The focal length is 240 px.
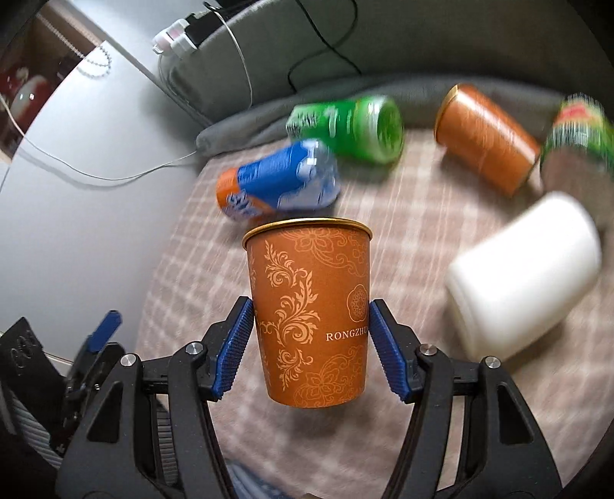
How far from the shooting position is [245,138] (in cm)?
35.0

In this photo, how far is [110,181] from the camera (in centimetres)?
31.9

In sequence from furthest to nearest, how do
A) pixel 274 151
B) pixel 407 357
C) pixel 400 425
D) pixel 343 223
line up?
pixel 274 151 > pixel 400 425 > pixel 343 223 > pixel 407 357

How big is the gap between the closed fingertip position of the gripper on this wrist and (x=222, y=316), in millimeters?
153

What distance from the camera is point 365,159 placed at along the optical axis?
0.219m

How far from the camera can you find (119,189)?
1.112 feet

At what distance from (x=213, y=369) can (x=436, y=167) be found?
0.755ft

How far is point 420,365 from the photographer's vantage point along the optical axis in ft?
0.221

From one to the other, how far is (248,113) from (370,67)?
0.659 feet

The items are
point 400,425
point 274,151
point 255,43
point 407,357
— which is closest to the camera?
point 407,357

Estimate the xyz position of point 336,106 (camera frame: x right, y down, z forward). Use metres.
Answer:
(0.028, -0.134, 0.205)

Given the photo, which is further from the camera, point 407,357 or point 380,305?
point 380,305

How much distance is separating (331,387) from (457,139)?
7.51 inches

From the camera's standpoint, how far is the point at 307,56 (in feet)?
0.742

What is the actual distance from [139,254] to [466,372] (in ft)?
1.707

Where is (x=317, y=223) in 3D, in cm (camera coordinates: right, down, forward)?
(0.3, -0.8, 9.5)

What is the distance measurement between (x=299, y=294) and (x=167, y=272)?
0.337 m

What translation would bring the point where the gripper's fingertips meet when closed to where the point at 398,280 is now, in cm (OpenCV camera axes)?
(6.9, -0.7, 4.4)

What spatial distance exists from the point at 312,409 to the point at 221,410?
0.108 metres

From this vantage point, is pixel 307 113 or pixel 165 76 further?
pixel 165 76

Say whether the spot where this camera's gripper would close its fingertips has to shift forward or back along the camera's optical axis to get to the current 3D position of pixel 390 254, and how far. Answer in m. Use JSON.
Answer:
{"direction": "forward", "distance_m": 0.057}

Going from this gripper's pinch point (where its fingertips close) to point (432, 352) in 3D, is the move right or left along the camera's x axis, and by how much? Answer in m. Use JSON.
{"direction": "right", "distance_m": 0.043}

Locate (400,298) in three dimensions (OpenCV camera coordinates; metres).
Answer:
(0.070, 0.043, 0.166)

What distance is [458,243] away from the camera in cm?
16.0

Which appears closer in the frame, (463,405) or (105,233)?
(463,405)

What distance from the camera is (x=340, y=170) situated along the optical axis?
250mm

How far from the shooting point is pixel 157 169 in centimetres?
40.0
